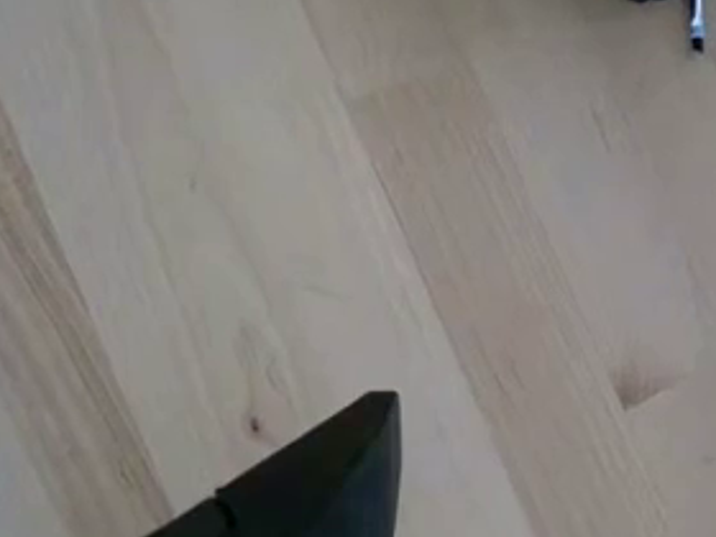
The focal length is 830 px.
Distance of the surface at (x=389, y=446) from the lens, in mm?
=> 100 millimeters
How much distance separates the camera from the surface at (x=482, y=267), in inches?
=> 10.7 inches
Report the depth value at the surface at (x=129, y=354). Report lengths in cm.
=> 25.1 centimeters
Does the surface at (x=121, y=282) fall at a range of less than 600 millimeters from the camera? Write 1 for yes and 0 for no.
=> 1
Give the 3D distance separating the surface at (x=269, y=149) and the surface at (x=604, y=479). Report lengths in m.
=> 0.151 meters
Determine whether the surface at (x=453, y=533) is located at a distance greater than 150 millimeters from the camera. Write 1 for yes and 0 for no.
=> 1
